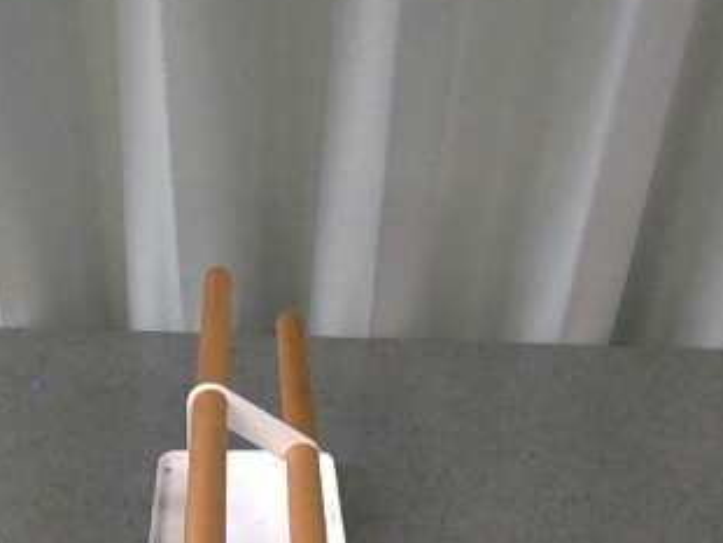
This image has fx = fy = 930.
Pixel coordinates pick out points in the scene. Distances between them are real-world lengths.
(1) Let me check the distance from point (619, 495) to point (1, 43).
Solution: 495 millimeters
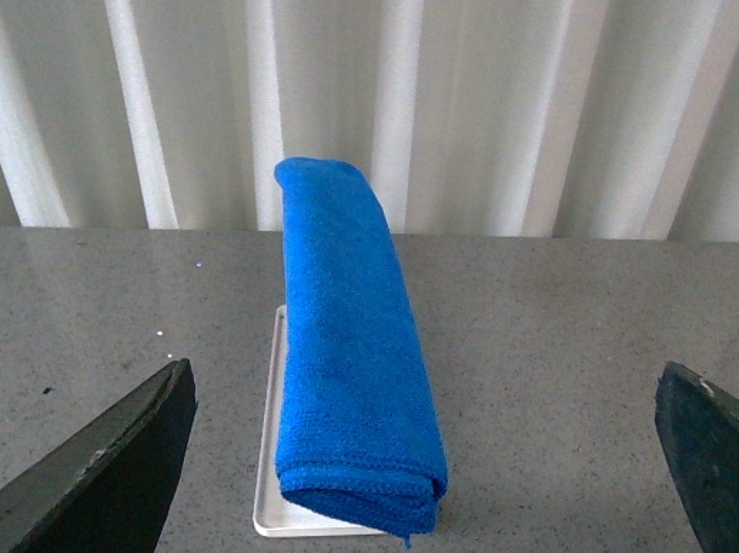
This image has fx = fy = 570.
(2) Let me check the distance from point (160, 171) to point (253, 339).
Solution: 260 millimeters
